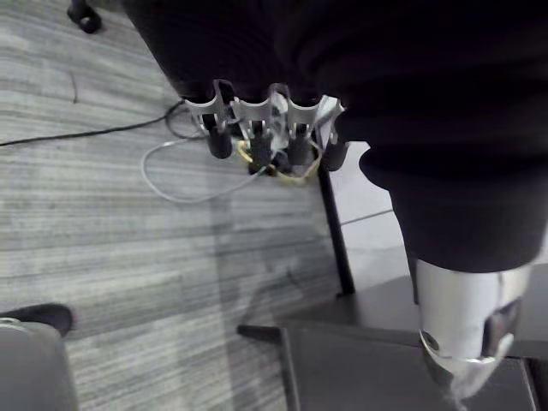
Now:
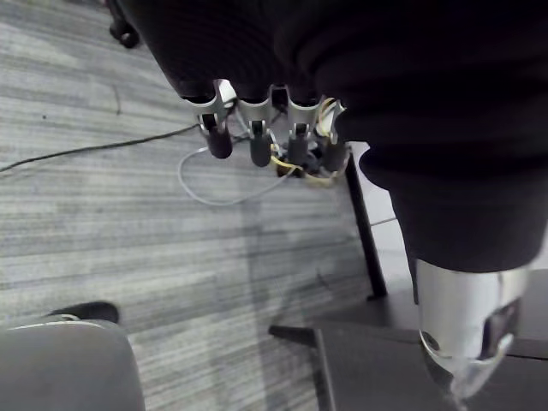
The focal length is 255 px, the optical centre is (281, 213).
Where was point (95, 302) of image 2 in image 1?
[46, 304]
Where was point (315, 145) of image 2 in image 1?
[287, 143]
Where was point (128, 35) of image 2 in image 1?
[88, 19]
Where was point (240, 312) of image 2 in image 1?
[206, 313]
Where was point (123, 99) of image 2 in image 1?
[81, 87]
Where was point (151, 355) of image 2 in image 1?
[109, 360]
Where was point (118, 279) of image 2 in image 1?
[72, 280]
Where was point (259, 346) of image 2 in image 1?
[226, 346]
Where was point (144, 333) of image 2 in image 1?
[101, 336]
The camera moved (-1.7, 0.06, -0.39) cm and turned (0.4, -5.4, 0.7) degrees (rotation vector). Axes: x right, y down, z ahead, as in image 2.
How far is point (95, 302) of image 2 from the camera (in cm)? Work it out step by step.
In image 1: (46, 304)
Lens distortion: small
Corrected for the turn = (46, 304) rotated by (-0.4, 5.4, -0.7) degrees = (88, 302)
Disparity in x = 88 - 95 = -7 px, too small to triangulate
Estimated depth ≈ 49.1 cm
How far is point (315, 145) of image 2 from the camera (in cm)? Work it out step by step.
In image 1: (287, 143)
Lens distortion: small
Corrected for the turn = (287, 143) rotated by (-0.4, 5.4, -0.7) degrees = (310, 144)
Disparity in x = 310 - 315 = -5 px, too small to triangulate
Estimated depth ≈ 86.9 cm
